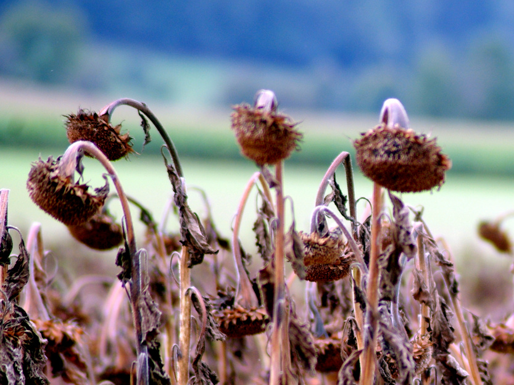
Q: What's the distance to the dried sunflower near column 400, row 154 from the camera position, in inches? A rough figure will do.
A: 60 inches
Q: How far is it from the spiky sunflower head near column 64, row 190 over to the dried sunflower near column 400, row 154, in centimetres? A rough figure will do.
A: 59 centimetres
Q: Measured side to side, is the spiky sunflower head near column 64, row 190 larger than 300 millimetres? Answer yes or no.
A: no
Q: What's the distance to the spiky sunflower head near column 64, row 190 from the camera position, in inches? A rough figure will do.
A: 66 inches
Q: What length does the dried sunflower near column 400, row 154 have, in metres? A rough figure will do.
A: 0.14 metres
